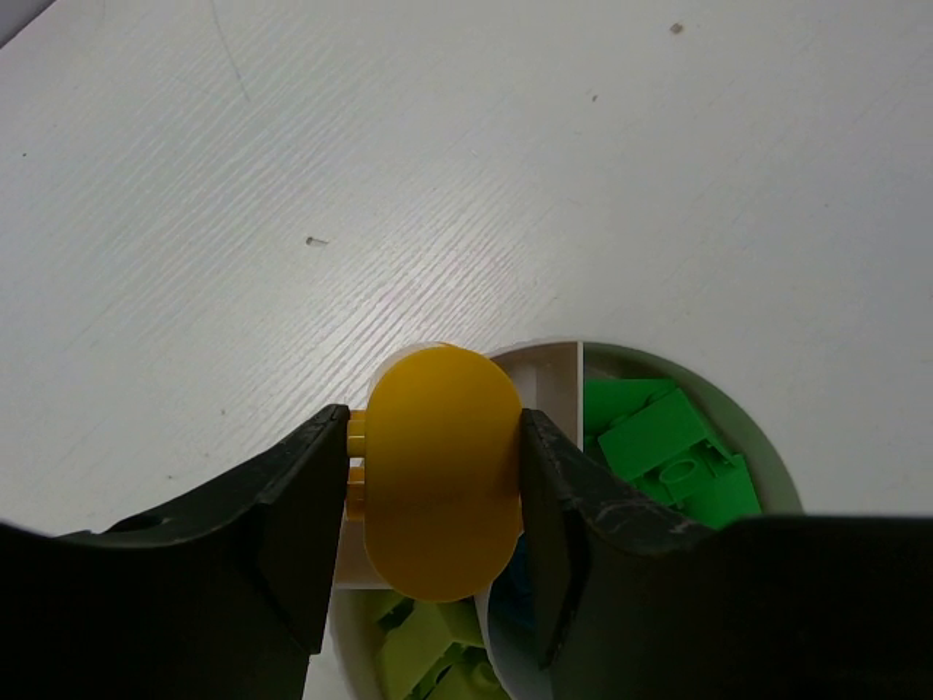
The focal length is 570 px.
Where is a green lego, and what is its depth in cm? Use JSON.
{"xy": [439, 635], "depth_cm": 18.1}
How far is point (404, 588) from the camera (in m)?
0.139
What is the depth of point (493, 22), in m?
0.277
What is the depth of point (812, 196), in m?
0.278
